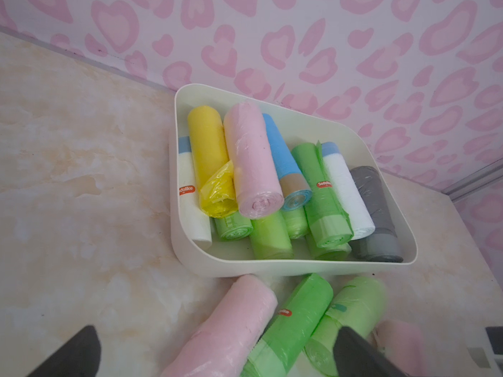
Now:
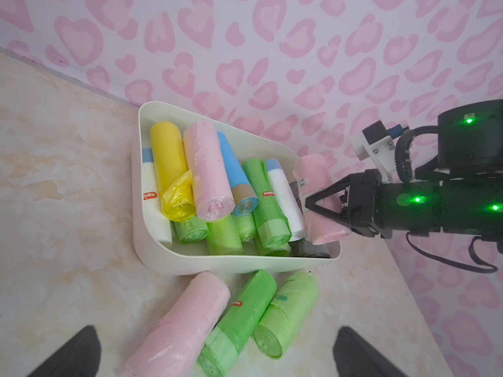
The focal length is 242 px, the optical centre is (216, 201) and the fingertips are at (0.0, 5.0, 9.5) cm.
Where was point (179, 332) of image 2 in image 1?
[219, 345]
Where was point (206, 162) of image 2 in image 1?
[250, 150]
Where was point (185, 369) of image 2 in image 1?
out of view
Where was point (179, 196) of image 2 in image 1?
[219, 190]
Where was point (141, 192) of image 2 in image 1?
[177, 186]
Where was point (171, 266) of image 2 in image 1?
[210, 269]
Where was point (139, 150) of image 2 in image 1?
[175, 140]
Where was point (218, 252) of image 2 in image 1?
[263, 253]
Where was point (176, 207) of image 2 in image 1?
[216, 202]
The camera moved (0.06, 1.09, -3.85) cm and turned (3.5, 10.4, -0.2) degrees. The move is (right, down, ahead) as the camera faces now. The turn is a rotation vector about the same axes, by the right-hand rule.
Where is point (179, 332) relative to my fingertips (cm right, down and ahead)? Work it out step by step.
In image 1: (219, 345)
Lens distortion: small
Without the rotation = (219, 345) rotated by (-3.5, -10.4, 0.2) degrees = (173, 368)
Shift in y = 368 - 332 = 36 px
Pixels from centre = 368 - 201 = 167 px
Depth = (focal length * move down - pixels from centre * move ahead) / shift = (242 * 1.09 - 167 * (-3.85)) / 36 = (263.78 - (-642.95)) / 36 = 906.73 / 36 = 25.2 cm
Right of the camera ≈ -3.9 cm
Down from the camera ≈ 12.7 cm
Offset = (right, down, depth) - fingertips = (-3.9, 12.7, 25.2) - (0.0, 5.0, 9.5) = (-3.9, 7.7, 15.7) cm
Between the fingers? no
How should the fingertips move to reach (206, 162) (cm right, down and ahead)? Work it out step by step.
In image 1: (250, 150)
Lens distortion: small
Without the rotation = (250, 150) rotated by (-3.5, -10.4, 0.2) degrees = (206, 166)
Shift in y = 166 - 162 = 4 px, too small to triangulate
Depth by eye ≈ 30.4 cm
Right of the camera ≈ -1.3 cm
Down from the camera ≈ -4.7 cm
Offset = (right, down, depth) - fingertips = (-1.3, -4.7, 30.4) - (0.0, 5.0, 9.5) = (-1.3, -9.7, 20.9) cm
Between the fingers? no
